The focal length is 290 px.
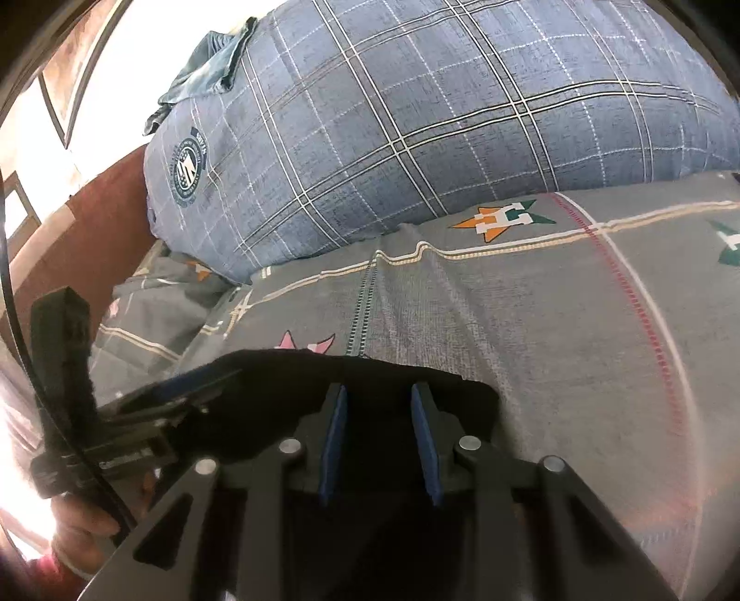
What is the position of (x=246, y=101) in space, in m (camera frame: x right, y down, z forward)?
(-0.210, -0.349, 0.322)

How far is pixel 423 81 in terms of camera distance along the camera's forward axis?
0.247 meters

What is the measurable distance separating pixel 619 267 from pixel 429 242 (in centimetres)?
17.9

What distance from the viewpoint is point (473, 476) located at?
0.217 feet

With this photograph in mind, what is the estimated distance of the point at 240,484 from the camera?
2.48 inches

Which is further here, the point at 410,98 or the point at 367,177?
the point at 367,177

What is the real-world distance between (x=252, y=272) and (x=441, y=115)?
1.327 ft

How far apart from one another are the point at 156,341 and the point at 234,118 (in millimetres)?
418

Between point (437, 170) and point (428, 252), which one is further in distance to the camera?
point (437, 170)

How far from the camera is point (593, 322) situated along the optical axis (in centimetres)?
12.9

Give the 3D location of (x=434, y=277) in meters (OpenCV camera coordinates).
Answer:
(0.046, -0.033, 0.224)

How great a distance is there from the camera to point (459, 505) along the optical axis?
0.197 ft

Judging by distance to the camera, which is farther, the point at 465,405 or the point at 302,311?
the point at 302,311

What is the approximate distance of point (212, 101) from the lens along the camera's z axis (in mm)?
334

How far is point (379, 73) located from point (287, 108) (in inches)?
5.64

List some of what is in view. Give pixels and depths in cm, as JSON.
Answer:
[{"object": "rumpled grey quilt", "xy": [152, 300], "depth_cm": 44.8}]

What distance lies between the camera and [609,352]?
0.113 metres

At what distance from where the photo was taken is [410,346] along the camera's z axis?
0.185 meters
